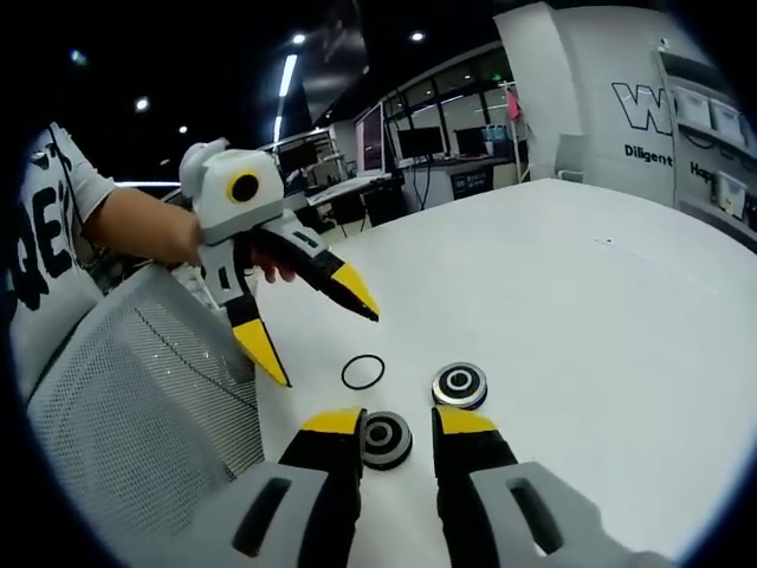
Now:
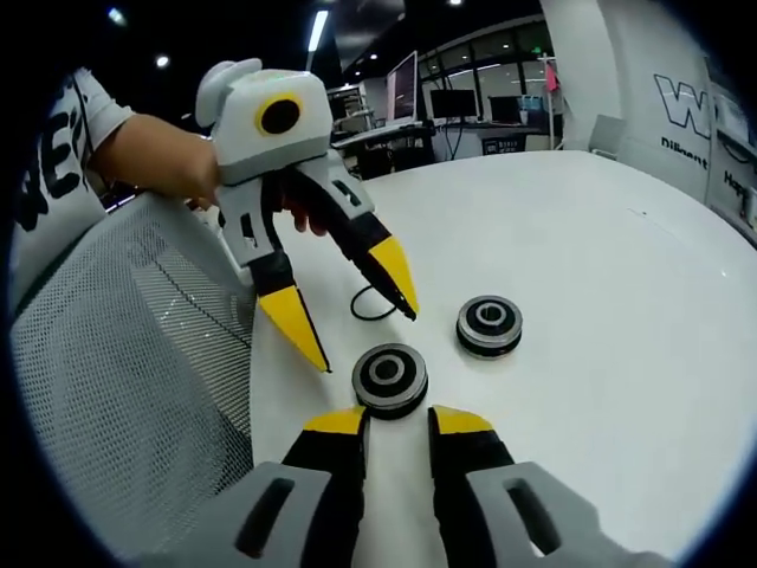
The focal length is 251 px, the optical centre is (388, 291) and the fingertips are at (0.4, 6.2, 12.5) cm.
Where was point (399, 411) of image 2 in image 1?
[391, 463]
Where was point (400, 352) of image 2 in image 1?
[388, 418]
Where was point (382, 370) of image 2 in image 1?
[375, 434]
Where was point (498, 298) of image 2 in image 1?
[465, 366]
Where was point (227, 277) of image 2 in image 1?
[225, 345]
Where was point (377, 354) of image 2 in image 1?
[370, 420]
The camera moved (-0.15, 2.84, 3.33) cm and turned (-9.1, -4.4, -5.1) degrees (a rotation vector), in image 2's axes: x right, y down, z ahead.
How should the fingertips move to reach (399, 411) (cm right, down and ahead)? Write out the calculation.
In image 1: (391, 463)
Lens distortion: too large to triangulate
Estimated depth ≈ 12.2 cm
Right of the camera ≈ 0.5 cm
Down from the camera ≈ 6.3 cm
Offset = (right, down, depth) - fingertips = (0.5, 6.3, 12.2) - (0.4, 6.2, 12.5) = (0.1, 0.1, -0.3) cm
Between the fingers? yes
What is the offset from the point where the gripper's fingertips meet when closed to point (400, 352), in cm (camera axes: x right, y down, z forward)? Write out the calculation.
In image 1: (388, 418)
Lens distortion: too large to triangulate
Estimated depth ≈ 14.2 cm
Right of the camera = (x - centre x) × depth / focal length = (400 - 388) × 14.2 / 251 = 0.7 cm
Down from the camera = (y - centre y) × depth / focal length = (352 - 291) × 14.2 / 251 = 3.5 cm
Offset = (right, down, depth) - fingertips = (0.7, 3.5, 14.2) - (0.4, 6.2, 12.5) = (0.3, -2.7, 1.7) cm
Between the fingers? no
